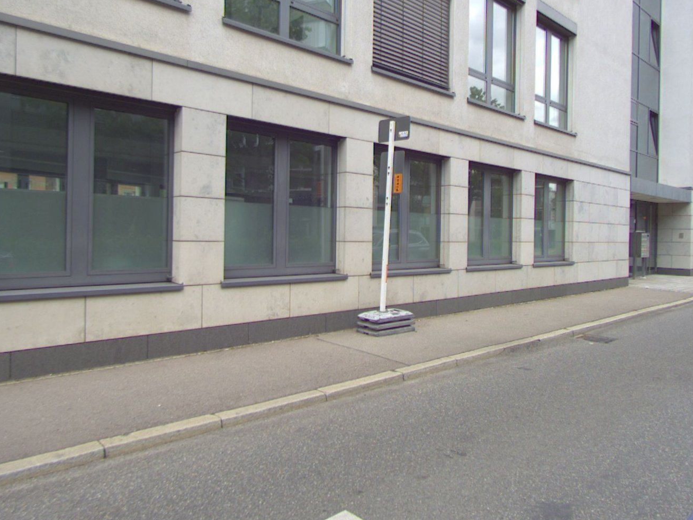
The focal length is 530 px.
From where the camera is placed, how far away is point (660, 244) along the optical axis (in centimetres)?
2193

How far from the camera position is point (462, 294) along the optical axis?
33.2 feet

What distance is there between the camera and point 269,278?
6.79 m

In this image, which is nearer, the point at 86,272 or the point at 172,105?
the point at 86,272

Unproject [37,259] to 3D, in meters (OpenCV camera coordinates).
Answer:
(-3.10, 0.00, 5.04)

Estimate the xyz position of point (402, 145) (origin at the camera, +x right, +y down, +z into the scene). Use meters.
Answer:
(0.93, -1.86, 8.88)

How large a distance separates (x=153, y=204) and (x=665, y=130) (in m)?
22.2

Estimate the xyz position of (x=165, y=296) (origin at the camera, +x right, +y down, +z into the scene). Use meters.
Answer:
(-2.04, 0.39, 5.79)

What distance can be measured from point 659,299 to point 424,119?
777cm

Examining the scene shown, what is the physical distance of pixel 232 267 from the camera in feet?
21.9

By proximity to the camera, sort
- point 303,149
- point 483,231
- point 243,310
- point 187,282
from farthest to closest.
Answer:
1. point 483,231
2. point 303,149
3. point 243,310
4. point 187,282

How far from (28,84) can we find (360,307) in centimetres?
519

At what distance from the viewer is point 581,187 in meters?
13.7

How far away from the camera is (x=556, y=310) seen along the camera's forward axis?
1065 centimetres

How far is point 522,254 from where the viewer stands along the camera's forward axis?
11.7 meters

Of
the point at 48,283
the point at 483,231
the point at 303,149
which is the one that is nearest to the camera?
the point at 48,283

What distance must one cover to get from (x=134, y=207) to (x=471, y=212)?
6.89 metres

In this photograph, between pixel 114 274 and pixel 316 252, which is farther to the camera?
pixel 316 252

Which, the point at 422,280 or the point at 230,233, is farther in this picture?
the point at 422,280

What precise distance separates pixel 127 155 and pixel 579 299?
9877 mm

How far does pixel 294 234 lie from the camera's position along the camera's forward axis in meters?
7.44

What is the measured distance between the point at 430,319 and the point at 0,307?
6244mm

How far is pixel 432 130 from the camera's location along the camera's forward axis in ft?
30.2
